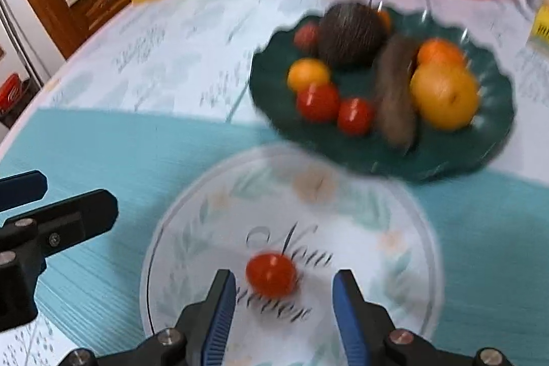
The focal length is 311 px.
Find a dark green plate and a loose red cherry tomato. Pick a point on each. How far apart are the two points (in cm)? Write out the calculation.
Dark green plate: pixel (493, 132), depth ≈ 19.0 cm
Loose red cherry tomato: pixel (271, 274), depth ≈ 16.8 cm
Offset in the image plane ≈ 18.7 cm
Depth offset = 19.0 − 16.8 = 2.2 cm
Distance = √(offset in the image plane² + depth offset²) = √(18.7² + 2.2²) = 18.8 cm
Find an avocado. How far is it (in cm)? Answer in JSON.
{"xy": [351, 34], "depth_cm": 23.0}
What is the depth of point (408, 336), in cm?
7.7
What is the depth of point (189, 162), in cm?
25.0
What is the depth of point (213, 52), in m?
0.34
